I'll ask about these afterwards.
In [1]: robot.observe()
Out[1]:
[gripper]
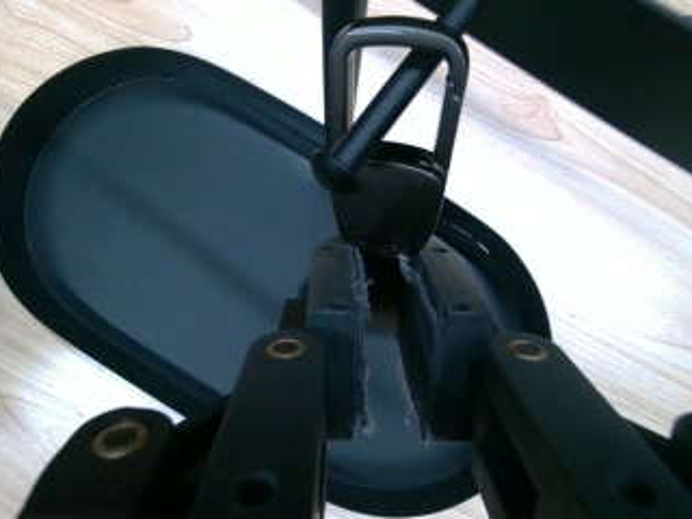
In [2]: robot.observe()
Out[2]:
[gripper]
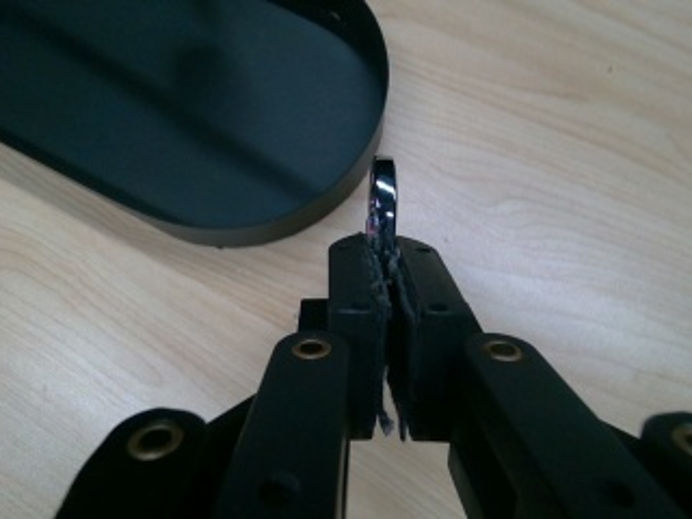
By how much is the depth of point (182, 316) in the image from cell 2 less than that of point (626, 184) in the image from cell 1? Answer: 0.050 m
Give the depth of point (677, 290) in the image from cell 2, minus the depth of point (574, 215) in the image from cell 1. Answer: -0.046 m
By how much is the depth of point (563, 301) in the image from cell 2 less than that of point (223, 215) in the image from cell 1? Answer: 0.034 m
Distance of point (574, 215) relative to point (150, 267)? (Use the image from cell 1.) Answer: ~0.236 m
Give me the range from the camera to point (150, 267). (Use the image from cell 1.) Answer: ~0.251 m
